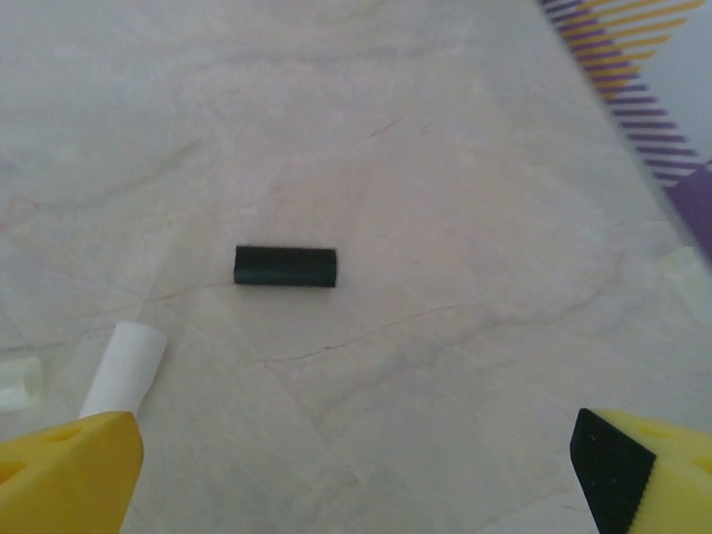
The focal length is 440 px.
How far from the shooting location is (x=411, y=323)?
0.576 ft

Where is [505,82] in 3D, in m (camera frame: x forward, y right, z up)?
(0.265, 0.095, 0.113)

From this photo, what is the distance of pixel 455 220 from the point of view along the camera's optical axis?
0.205 meters

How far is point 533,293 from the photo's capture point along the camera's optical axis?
195mm

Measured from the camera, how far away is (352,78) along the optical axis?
0.235 m

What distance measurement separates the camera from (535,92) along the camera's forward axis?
10.56 inches

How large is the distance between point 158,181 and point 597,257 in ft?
0.677

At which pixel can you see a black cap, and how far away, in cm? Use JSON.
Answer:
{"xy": [285, 267], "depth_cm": 16.3}

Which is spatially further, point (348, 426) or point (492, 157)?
point (492, 157)

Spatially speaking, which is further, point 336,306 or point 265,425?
point 336,306

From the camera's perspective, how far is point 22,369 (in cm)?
13.8

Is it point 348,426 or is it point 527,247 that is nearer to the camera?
point 348,426

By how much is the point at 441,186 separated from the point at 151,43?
0.160 m

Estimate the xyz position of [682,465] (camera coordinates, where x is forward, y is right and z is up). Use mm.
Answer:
(66, 50, -30)

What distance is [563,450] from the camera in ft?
0.540

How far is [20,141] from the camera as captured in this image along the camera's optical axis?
17.5 cm

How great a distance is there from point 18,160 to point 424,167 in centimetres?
17.4

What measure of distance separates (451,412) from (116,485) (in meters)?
0.114
